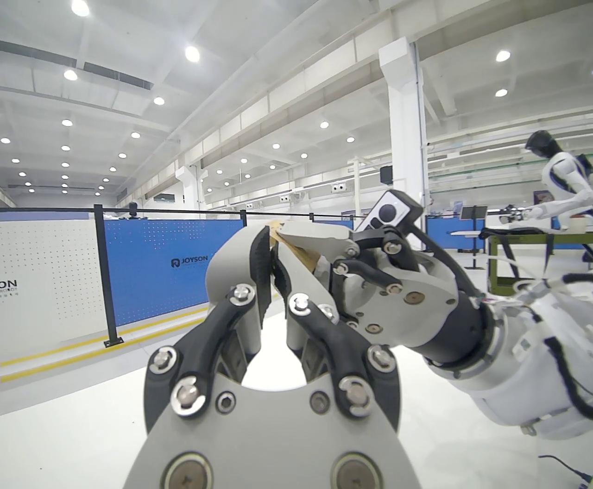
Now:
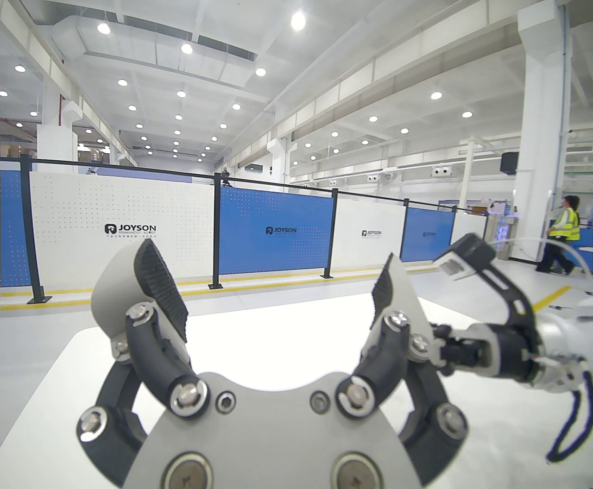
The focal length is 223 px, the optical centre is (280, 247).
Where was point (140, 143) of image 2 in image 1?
[17, 180]
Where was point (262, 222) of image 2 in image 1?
[165, 255]
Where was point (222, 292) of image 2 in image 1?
[123, 347]
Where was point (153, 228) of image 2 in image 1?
[12, 283]
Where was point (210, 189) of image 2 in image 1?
[91, 225]
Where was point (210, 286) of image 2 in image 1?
[106, 343]
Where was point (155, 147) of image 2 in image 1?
[38, 184]
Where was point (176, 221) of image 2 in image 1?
[47, 269]
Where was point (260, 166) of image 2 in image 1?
[172, 196]
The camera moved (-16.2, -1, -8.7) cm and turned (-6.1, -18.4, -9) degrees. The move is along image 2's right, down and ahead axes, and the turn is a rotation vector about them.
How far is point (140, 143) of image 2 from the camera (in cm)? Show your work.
Match in image 1: (17, 180)
Lens distortion: too large to triangulate
Depth by eye ≈ 868.5 cm
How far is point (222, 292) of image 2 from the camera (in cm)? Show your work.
Match in image 1: (123, 347)
Lens distortion: too large to triangulate
Depth by eye ≈ 215.5 cm
